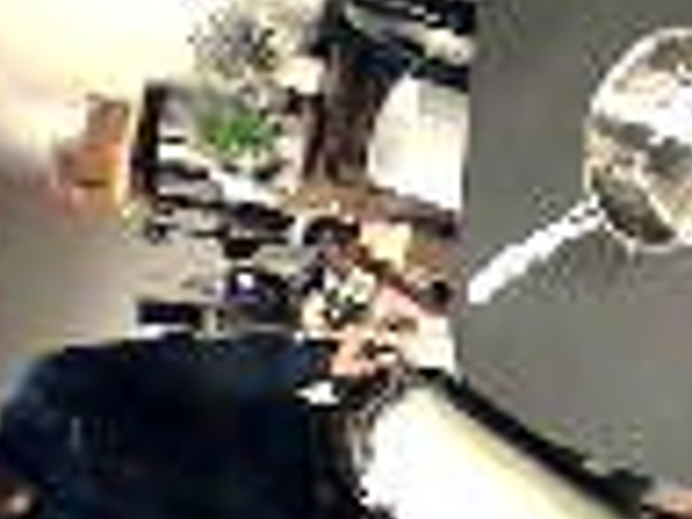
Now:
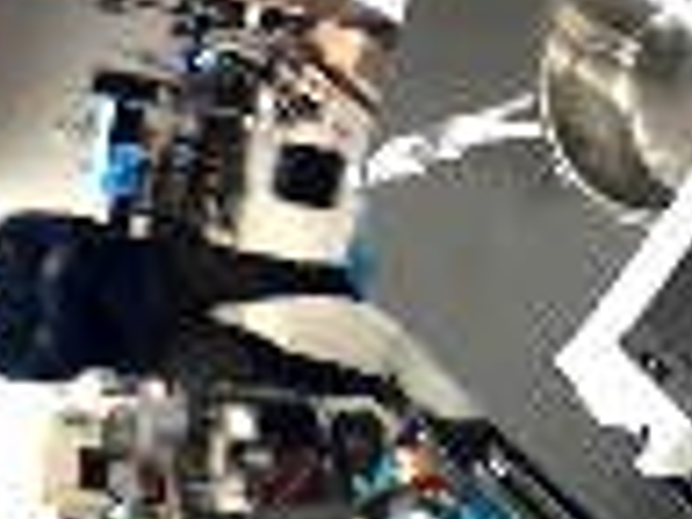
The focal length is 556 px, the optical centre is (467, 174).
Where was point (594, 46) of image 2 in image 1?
[617, 159]
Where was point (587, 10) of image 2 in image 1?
[607, 136]
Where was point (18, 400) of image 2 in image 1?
out of view
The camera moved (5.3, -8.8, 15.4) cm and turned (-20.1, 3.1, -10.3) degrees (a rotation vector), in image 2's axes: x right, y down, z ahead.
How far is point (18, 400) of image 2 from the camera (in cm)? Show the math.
Same point in image 1: out of view, so can't triangulate
Estimated depth ≈ 443.3 cm
